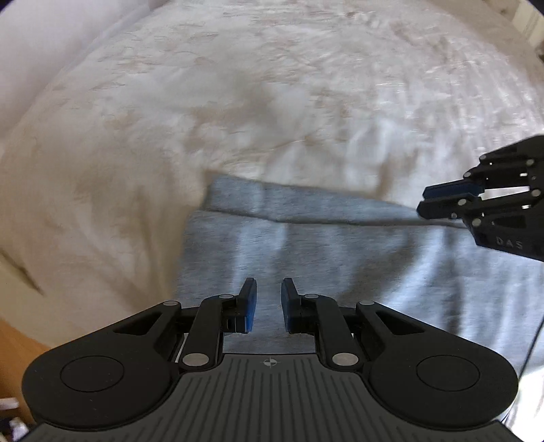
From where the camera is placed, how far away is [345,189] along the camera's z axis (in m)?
0.258

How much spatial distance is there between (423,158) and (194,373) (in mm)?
332

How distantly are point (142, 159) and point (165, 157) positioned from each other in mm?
28

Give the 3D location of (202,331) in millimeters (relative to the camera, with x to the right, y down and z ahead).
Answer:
(-22, 32, 75)

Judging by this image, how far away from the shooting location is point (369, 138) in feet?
0.923

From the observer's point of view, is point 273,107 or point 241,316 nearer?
point 241,316

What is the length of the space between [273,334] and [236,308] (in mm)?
106

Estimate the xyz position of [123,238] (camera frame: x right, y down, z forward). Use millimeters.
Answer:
(-151, 9, 228)

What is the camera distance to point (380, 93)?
31.1 centimetres

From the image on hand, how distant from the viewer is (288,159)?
267 mm

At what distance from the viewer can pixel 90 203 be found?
0.231 meters

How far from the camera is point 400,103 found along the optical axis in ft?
1.002

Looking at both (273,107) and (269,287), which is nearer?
(269,287)

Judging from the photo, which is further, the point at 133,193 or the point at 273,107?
the point at 273,107

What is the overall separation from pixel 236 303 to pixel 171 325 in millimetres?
31

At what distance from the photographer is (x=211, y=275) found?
0.700 feet

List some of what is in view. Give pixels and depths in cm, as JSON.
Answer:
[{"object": "white bed cover", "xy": [237, 101], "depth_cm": 29.2}, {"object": "grey pants", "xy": [323, 245], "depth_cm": 23.0}]

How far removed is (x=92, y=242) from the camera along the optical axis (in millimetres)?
223
